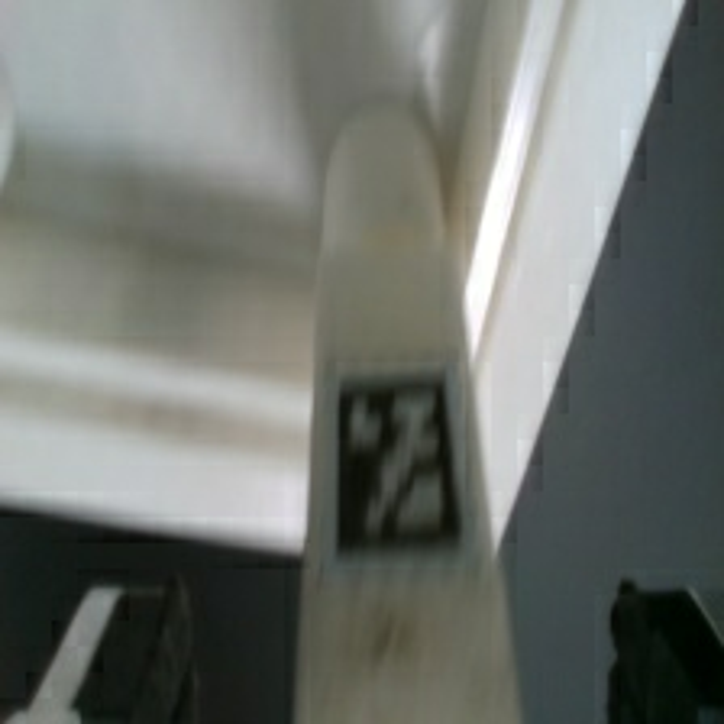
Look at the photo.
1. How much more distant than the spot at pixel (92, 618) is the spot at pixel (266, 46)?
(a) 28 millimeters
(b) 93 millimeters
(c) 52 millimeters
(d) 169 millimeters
c
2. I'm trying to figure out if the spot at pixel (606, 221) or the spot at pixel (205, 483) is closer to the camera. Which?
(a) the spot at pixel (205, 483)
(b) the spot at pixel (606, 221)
b
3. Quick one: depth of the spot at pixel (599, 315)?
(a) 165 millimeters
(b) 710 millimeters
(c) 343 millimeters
a
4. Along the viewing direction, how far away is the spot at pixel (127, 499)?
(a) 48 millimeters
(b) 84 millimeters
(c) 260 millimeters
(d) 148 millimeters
d
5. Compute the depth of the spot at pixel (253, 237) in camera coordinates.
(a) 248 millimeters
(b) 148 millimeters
b
